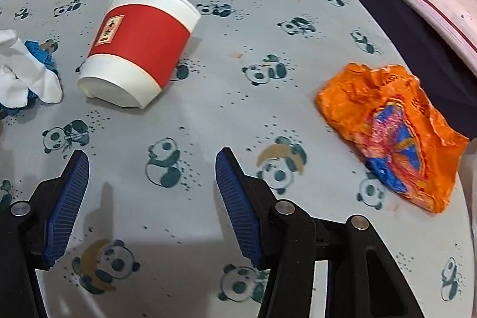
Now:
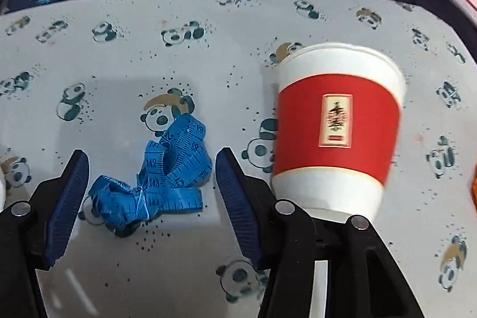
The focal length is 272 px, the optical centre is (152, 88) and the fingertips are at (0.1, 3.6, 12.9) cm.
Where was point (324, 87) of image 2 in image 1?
[111, 15]
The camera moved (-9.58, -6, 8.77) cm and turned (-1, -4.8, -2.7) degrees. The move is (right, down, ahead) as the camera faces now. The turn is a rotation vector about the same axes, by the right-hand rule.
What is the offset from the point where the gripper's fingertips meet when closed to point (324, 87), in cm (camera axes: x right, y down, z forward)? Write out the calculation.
In image 1: (111, 15)
Lens distortion: too large to triangulate
Depth by eye ≈ 11.4 cm
Right of the camera ≈ 8.4 cm
Down from the camera ≈ -0.1 cm
From the fingertips = (right, down, depth) - fingertips = (8.4, -0.1, 11.4) - (0.1, 3.6, 12.9) = (8.3, -3.7, -1.5) cm
Between the fingers? no
